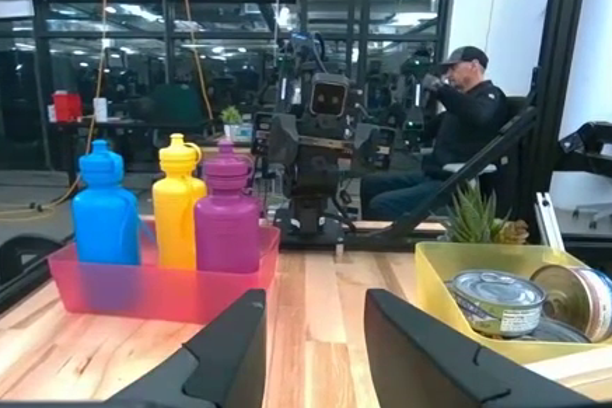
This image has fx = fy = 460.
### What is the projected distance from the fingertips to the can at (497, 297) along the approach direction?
In the gripper's forward direction, the gap from the tips to the can at (497, 297) measures 11.3 inches.

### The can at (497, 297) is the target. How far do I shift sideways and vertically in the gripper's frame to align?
The sideways and vertical offset from the gripper's axis to the can at (497, 297) is 7.7 inches right and 6.0 inches down.

